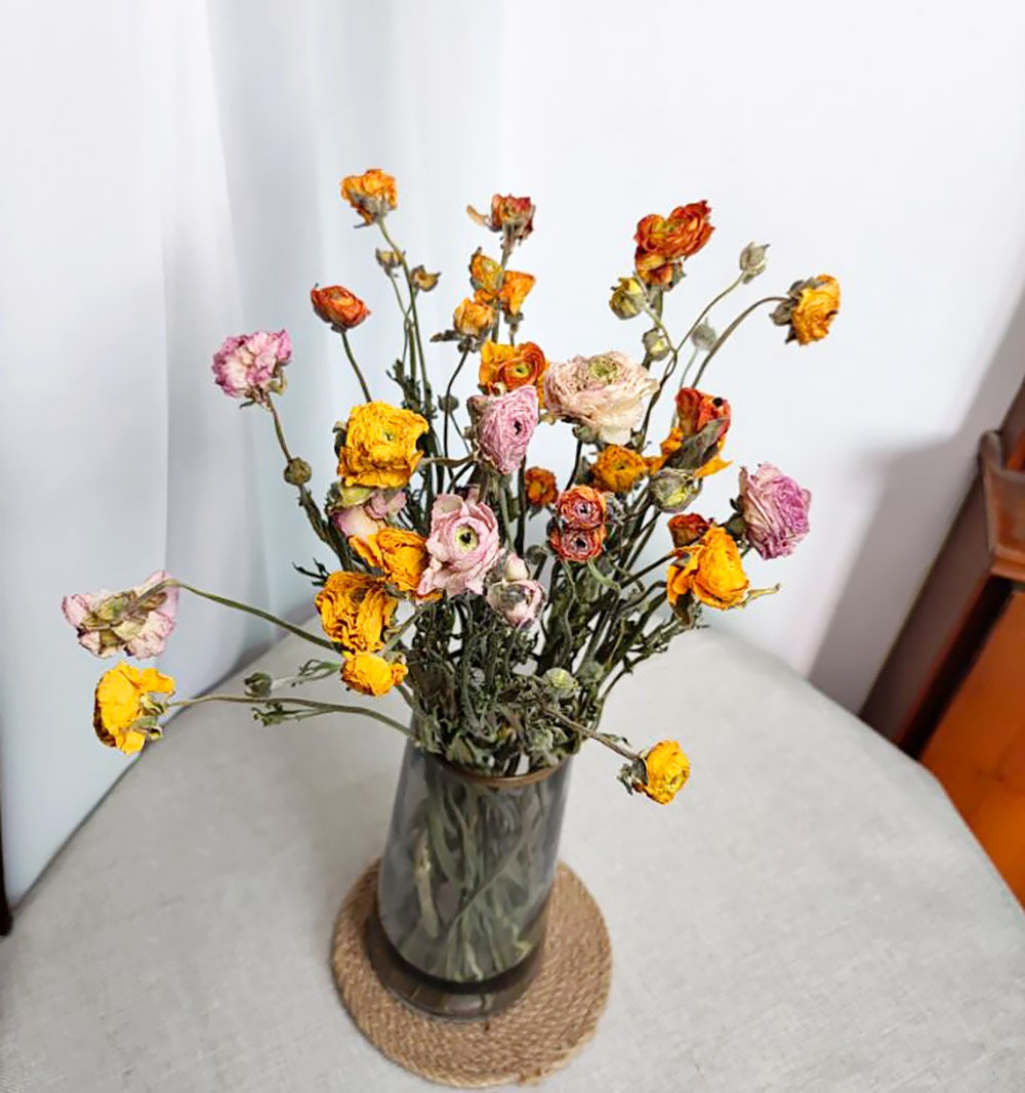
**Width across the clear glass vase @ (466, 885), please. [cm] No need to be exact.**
11 centimetres.

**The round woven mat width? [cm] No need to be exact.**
17 centimetres.

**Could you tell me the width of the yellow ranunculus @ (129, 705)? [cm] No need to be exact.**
4 centimetres.

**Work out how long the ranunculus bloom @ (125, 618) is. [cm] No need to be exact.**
5 centimetres.

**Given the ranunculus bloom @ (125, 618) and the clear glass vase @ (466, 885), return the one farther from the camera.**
The clear glass vase.

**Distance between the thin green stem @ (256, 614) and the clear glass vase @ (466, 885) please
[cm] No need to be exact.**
24 centimetres.

